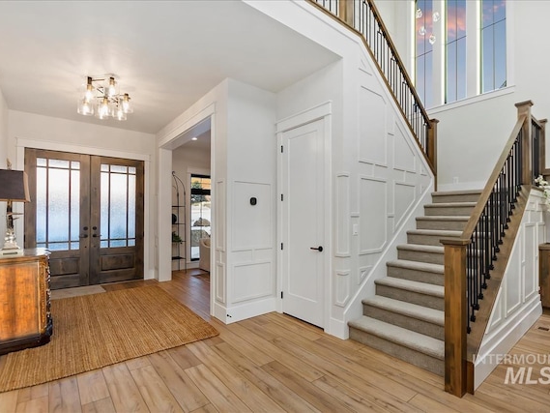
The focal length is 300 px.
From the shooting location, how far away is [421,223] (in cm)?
424

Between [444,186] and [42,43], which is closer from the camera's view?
[42,43]

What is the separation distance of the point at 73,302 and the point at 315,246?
3.81m

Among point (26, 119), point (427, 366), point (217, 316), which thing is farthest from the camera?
point (26, 119)

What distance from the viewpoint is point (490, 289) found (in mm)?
2614

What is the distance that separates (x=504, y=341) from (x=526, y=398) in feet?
2.21

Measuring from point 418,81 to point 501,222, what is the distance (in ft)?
14.4

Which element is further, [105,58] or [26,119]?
[26,119]

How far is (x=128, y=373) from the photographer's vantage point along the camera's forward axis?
8.65 feet

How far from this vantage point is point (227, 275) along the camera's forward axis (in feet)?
12.4

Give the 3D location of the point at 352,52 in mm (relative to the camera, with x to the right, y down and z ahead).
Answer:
(884, -1751, 3442)

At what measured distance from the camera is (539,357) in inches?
109

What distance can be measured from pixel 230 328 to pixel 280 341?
0.70 metres

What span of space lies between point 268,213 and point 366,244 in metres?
1.38

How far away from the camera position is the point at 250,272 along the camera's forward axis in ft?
13.0

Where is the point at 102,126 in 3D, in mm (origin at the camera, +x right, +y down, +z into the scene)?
(-3282, -1534, 5896)

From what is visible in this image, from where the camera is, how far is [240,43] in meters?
3.06

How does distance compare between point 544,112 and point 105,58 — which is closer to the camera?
point 105,58

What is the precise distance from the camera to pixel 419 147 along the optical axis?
4.53 metres

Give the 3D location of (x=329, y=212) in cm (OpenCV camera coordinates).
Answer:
(62, 7, 345)

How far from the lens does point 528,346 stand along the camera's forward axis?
9.76ft

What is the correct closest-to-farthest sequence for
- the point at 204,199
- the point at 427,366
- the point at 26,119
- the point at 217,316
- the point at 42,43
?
the point at 427,366 → the point at 42,43 → the point at 217,316 → the point at 26,119 → the point at 204,199

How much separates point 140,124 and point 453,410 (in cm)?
605
